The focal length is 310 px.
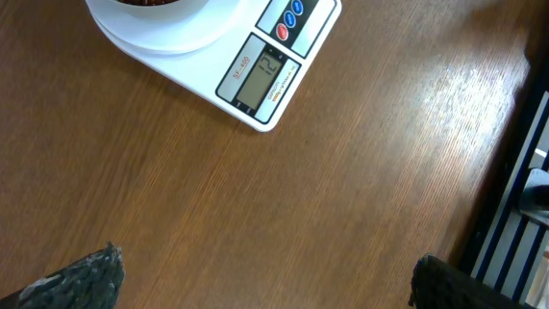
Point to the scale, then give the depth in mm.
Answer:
[272, 72], 290 mm

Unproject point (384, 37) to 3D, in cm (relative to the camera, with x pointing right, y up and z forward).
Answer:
(11.3, 12.0, 32.2)

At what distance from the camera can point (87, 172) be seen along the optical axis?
286 mm

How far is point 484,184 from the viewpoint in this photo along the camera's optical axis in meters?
0.319

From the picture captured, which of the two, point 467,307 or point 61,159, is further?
point 61,159

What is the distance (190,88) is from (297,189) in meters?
0.136

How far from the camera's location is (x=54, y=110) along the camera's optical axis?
28.8 cm

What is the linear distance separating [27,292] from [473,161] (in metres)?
0.363

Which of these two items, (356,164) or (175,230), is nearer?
(175,230)

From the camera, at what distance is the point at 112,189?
0.940 ft

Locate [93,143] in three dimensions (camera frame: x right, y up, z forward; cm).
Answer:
(-16.8, 1.0, 28.8)

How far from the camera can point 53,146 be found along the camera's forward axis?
0.285m

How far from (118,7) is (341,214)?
0.257 m

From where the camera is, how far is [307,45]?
297 mm

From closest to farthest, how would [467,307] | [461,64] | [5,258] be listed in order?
[467,307]
[5,258]
[461,64]

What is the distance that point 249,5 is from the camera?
11.31 inches

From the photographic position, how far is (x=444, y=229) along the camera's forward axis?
312 mm

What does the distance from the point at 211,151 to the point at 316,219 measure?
12.1 cm
